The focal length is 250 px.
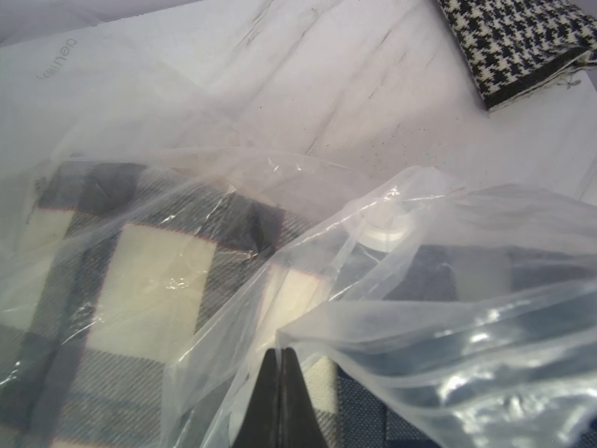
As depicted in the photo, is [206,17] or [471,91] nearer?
[206,17]

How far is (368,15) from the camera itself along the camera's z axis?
351mm

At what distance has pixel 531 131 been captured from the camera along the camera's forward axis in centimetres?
37.7

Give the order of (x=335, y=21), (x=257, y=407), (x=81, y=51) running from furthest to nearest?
(x=335, y=21), (x=81, y=51), (x=257, y=407)

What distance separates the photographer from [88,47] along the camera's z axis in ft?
0.887

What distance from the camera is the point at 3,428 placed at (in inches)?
5.12

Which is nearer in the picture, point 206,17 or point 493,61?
point 206,17

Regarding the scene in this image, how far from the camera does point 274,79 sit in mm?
310

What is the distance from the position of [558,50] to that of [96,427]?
0.620 meters

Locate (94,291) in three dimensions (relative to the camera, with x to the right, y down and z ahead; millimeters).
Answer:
(-127, 39, 148)

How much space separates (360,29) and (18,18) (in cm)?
40.8

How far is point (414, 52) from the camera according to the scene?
1.173ft

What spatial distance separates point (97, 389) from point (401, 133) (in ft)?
1.238

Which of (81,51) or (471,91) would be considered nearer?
(81,51)

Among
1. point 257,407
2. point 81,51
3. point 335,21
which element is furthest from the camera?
point 335,21

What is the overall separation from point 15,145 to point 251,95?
0.255 meters

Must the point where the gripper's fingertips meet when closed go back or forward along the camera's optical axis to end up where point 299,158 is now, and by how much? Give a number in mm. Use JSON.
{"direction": "forward", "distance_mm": 206}

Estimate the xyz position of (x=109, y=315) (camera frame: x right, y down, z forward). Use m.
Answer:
(-0.117, 0.053, 0.148)

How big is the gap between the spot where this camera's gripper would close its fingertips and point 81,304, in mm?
137

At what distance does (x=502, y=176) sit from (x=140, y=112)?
1.530 feet

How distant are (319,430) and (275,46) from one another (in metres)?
0.365

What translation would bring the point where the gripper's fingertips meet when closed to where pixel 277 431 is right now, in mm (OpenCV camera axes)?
(0, 2, -29)

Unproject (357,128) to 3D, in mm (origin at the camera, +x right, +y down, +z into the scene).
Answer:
(74, -114, 324)

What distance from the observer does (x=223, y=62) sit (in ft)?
0.983

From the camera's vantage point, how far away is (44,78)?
0.845ft

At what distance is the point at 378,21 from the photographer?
1.156 ft

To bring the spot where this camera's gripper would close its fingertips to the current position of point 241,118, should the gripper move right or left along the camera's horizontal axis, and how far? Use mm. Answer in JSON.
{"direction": "left", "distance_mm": 63}
